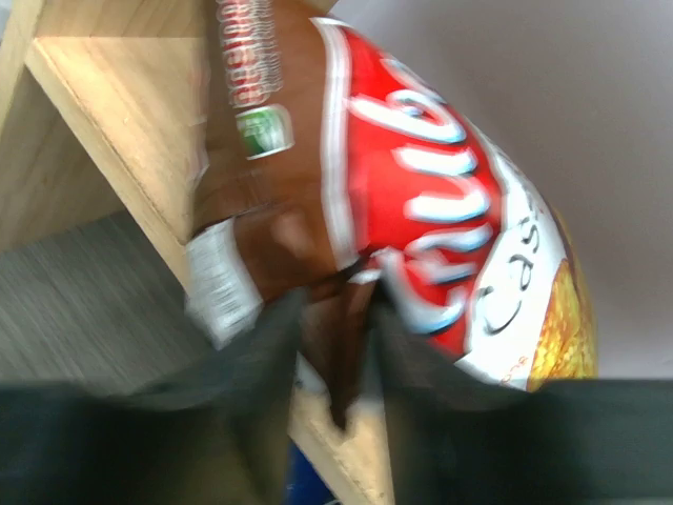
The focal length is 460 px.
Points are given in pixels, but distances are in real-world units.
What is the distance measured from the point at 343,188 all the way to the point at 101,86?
0.131 metres

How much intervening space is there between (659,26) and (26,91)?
1.167 ft

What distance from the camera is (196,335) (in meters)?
0.406

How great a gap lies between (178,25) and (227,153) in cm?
13.3

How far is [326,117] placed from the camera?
13.0 centimetres

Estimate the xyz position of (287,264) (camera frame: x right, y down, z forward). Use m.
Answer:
(-0.013, 0.003, 0.124)

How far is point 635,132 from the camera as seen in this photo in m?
0.305

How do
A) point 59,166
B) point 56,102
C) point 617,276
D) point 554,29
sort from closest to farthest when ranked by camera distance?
point 56,102, point 59,166, point 554,29, point 617,276

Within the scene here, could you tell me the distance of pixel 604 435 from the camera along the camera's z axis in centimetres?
3.1

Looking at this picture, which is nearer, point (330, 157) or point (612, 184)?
point (330, 157)

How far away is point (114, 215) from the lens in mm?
406

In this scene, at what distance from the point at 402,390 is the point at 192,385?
0.035 meters

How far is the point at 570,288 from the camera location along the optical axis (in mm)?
185

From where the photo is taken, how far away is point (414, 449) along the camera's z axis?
6.5 cm

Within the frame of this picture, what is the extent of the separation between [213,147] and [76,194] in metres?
0.239

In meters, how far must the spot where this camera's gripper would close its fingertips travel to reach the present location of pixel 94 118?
0.124

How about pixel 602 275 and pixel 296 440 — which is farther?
pixel 602 275

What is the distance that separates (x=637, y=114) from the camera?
0.301 m

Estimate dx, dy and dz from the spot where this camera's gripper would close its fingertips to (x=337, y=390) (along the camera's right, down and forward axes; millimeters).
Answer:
(2, 21, -23)

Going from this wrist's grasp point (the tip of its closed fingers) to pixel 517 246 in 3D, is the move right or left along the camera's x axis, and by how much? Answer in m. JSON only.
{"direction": "right", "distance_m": 0.064}

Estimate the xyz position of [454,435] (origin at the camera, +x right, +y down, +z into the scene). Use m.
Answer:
(0.012, 0.019, 0.047)

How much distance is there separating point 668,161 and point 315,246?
297mm

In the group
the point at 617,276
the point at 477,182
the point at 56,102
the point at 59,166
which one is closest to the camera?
the point at 477,182

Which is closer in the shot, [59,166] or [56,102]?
[56,102]

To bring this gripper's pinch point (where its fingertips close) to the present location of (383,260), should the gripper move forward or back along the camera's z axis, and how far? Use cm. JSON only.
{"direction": "back", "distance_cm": 2.5}

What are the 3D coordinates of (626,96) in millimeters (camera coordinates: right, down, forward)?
(194, -105, 301)

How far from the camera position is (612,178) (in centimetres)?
32.0
